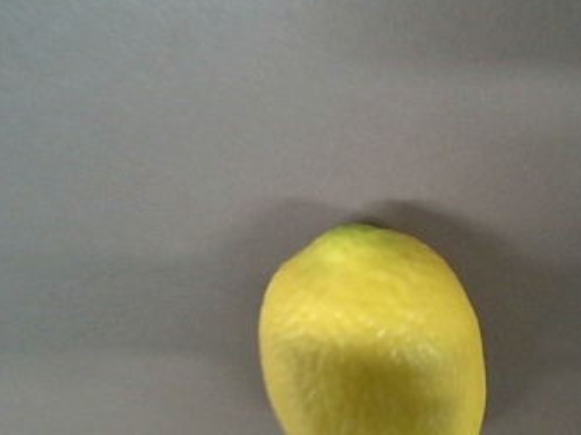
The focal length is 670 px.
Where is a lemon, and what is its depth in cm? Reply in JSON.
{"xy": [375, 361], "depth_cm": 16.0}
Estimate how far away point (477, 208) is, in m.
0.20
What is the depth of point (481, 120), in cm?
19.3
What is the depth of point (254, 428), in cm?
24.1
